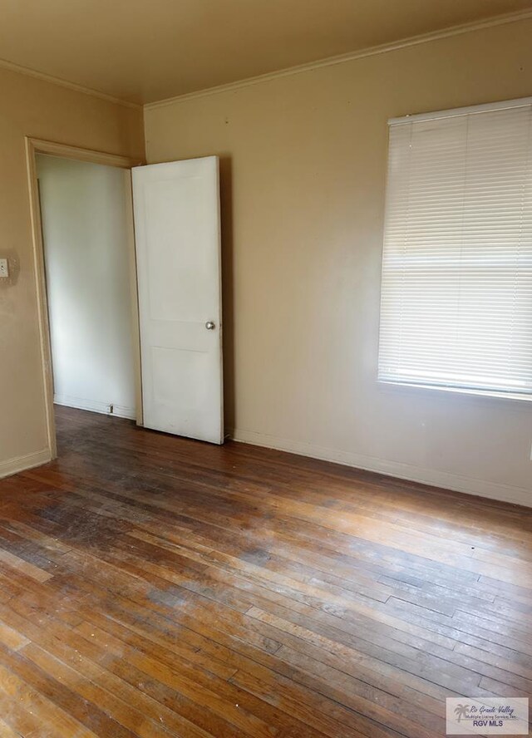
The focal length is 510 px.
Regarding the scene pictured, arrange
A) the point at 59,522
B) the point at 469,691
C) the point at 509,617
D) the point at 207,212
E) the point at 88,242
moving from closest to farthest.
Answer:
the point at 469,691 → the point at 509,617 → the point at 59,522 → the point at 207,212 → the point at 88,242

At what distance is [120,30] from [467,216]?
217 centimetres

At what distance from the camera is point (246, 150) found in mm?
3654

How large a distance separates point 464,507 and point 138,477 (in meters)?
2.05

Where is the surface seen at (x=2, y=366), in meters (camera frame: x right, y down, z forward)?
(-1.73, -0.02, 3.35)

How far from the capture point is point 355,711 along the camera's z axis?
1.60 m

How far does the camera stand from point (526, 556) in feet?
8.02

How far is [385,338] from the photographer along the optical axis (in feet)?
10.7

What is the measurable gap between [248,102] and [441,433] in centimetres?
261

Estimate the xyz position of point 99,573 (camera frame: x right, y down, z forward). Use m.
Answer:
(-0.75, 0.93, 2.30)

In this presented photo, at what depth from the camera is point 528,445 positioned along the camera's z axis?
2.91 meters

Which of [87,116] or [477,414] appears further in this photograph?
[87,116]

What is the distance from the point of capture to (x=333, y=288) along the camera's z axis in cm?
344

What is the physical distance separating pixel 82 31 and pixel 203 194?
47.6 inches

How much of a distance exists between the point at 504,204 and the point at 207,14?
1.85 metres

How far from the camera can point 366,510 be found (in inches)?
115

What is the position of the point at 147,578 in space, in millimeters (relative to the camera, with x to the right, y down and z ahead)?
(-529, 933, 2271)

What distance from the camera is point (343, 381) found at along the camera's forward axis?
350 centimetres

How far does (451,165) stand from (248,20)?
53.0 inches

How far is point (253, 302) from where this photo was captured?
3.82 m

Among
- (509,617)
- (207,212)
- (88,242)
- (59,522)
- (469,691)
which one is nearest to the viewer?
(469,691)

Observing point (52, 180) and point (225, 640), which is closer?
point (225, 640)
